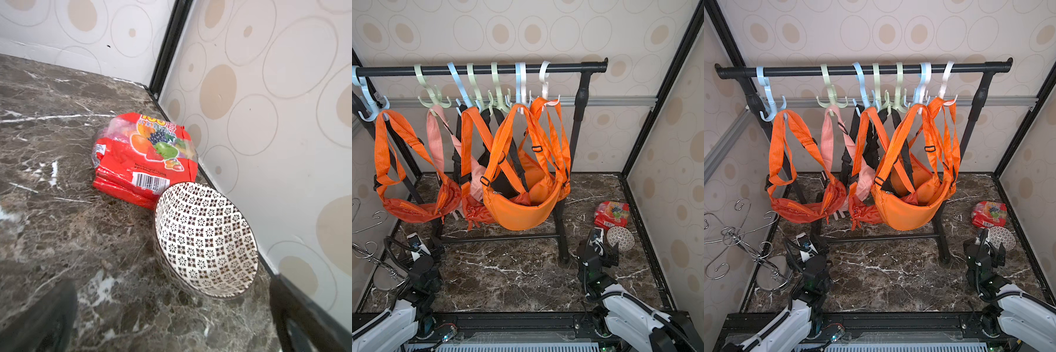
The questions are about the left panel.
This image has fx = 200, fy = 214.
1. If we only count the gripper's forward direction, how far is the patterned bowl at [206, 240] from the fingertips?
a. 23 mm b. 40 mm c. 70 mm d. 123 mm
d.
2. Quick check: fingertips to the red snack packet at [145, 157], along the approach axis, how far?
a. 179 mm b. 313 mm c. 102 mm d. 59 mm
a.
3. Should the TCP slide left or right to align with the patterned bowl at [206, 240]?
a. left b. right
b.
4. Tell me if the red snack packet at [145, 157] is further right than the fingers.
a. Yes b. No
b.
